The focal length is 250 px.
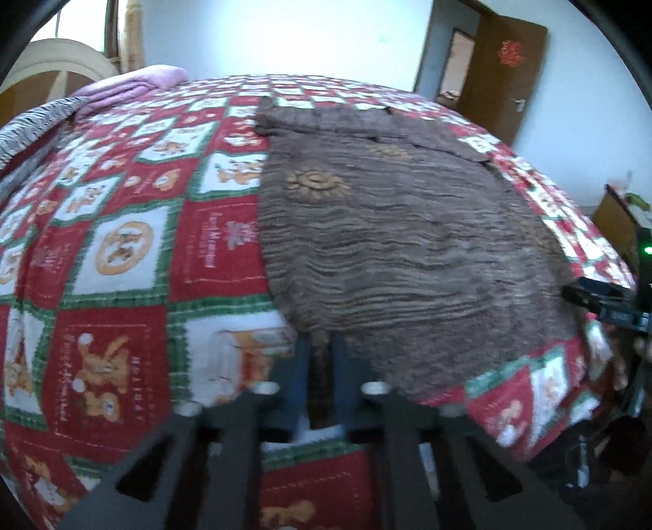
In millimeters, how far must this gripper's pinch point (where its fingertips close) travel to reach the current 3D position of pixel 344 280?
40

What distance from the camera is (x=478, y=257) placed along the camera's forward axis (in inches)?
7.04

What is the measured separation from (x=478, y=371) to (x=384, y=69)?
259.2cm

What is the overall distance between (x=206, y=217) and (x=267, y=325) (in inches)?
3.83

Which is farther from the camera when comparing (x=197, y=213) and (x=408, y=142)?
(x=408, y=142)

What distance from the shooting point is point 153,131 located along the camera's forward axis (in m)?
0.307

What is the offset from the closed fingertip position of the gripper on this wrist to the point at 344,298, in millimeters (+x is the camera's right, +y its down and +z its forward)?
(15, -23, 9)

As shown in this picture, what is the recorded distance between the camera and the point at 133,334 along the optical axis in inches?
4.32

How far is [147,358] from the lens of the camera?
105mm

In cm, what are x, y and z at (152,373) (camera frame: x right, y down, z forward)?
(-8.6, 4.9, 10.2)

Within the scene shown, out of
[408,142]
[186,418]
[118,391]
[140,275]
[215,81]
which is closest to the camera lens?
[186,418]

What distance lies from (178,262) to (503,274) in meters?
0.253

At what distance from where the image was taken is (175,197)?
17.8cm

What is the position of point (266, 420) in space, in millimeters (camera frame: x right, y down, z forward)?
(-16, 43, 66)

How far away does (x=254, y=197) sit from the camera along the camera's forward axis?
188mm

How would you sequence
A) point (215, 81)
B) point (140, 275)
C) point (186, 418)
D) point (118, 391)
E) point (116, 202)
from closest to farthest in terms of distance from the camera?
point (186, 418)
point (118, 391)
point (140, 275)
point (116, 202)
point (215, 81)

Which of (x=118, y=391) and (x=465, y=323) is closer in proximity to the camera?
(x=118, y=391)

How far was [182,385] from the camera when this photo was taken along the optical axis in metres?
0.102

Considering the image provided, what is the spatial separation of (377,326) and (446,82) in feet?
16.565

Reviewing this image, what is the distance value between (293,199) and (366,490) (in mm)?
199

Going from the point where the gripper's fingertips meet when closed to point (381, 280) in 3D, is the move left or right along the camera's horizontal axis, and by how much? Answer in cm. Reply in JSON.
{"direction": "right", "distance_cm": 3.9}

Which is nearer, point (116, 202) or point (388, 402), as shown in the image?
point (388, 402)

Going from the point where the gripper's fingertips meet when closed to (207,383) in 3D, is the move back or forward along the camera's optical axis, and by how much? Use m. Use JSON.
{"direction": "back", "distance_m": 0.025}

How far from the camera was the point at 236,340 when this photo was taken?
120 mm

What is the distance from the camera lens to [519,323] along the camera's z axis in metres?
0.151

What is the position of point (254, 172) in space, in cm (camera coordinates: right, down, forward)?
(-6.0, -9.8, 21.3)

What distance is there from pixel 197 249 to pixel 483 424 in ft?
0.700
